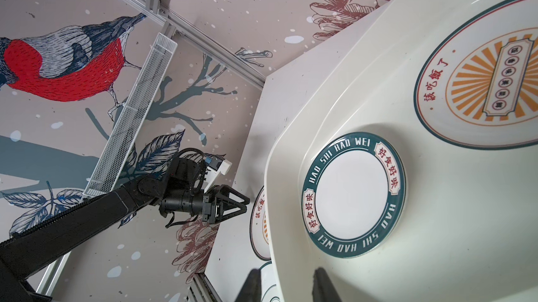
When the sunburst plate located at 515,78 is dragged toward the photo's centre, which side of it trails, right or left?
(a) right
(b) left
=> a
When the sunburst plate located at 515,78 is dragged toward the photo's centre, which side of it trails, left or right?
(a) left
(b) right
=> b
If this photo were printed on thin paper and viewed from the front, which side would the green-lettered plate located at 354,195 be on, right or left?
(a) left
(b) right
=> b
